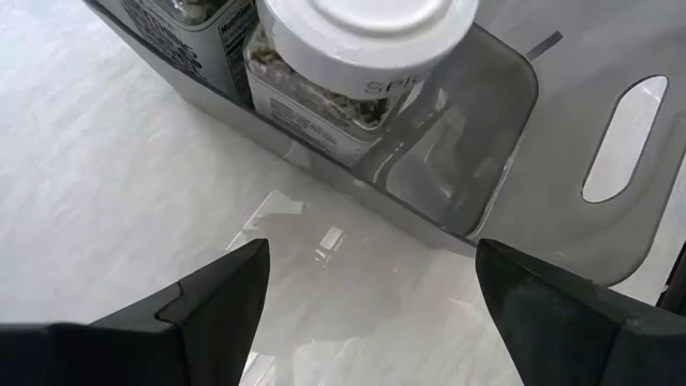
- Determine whether the spot at (196,346) is positioned at a distance of less than 5.5 inches from the camera. Reply YES or NO.
- YES
- depth from camera for the spot at (438,68)
- 7.4 inches
- What's the z-distance of the spot at (74,232) from the camera?
- 5.8 inches
